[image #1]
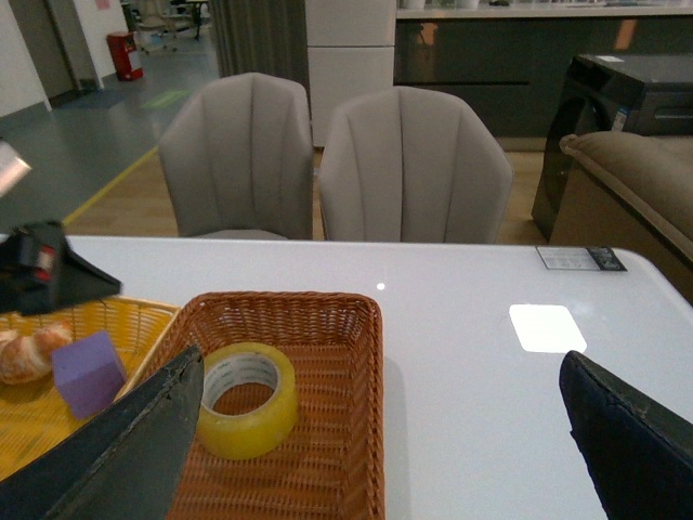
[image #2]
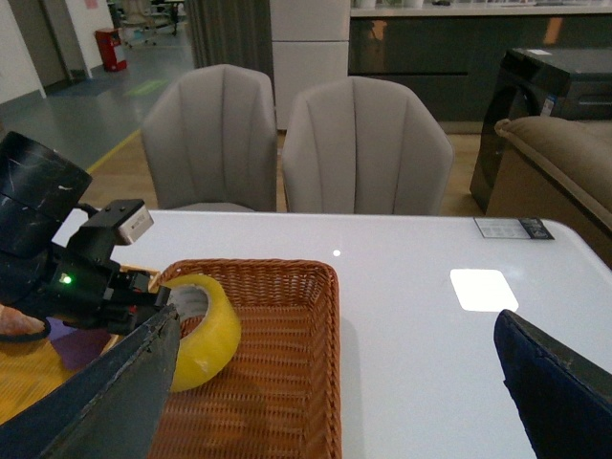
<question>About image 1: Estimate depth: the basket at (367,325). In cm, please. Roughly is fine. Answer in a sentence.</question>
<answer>The distance between the lens and the basket at (367,325) is 51 centimetres.</answer>
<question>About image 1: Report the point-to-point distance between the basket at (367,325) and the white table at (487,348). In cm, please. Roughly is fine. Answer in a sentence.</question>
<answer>Taking depth into account, the basket at (367,325) and the white table at (487,348) are 18 centimetres apart.</answer>
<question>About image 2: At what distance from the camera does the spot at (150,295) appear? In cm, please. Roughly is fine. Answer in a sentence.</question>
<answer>The camera is separated from the spot at (150,295) by 33 centimetres.</answer>
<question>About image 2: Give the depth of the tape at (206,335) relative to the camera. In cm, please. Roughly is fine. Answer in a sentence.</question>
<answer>Relative to the camera, the tape at (206,335) sits at a depth of 37 centimetres.</answer>
